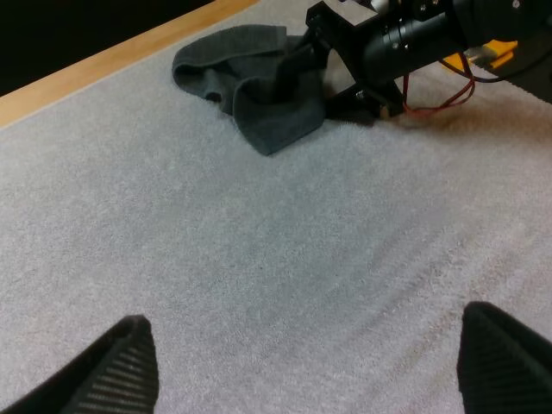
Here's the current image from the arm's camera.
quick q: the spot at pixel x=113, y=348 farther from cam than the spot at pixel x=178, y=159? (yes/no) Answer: no
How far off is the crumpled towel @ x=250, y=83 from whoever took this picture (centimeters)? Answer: 60.1 cm
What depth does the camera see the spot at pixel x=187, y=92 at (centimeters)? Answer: 63.5 cm
